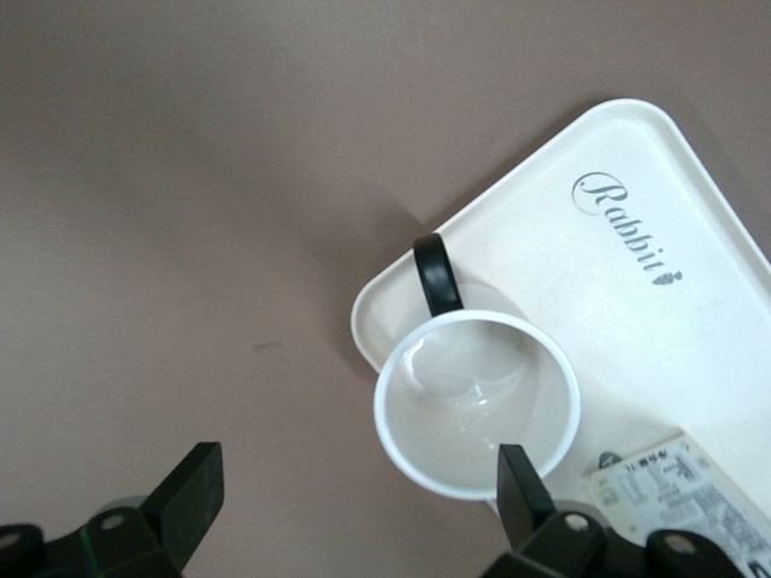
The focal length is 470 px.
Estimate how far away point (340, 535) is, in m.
0.338
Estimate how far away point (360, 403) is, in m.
0.315
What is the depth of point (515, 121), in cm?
26.8
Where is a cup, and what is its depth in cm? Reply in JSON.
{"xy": [477, 379], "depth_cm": 29.6}
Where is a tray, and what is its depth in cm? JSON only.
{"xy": [608, 235], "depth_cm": 27.5}
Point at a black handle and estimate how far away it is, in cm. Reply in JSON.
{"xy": [435, 270], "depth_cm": 21.8}
